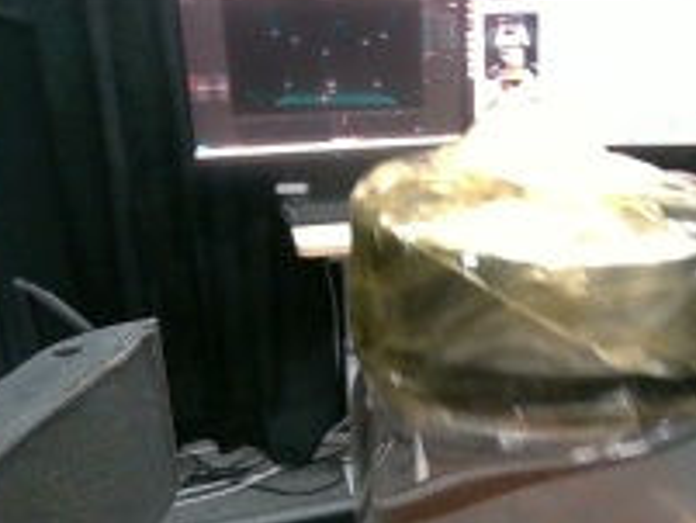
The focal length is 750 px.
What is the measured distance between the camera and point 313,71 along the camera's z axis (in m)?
1.881

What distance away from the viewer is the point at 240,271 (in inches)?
84.93

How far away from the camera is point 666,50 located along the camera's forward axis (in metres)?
1.793

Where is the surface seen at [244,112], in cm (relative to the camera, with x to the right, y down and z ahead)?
(-23.6, -35.0, 186.6)

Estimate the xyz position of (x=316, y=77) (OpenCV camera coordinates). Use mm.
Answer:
(-67, -443, 1887)

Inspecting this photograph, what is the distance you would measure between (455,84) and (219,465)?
1.293m

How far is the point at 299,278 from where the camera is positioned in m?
2.163

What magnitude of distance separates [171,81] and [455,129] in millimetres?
742

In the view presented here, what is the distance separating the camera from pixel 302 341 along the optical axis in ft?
7.224

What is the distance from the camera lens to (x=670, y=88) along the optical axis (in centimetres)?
181.2

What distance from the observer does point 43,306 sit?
1.561 m

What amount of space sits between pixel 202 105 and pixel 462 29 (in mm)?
671

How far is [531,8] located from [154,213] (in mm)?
1116

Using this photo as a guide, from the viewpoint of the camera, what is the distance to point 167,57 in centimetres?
204.1
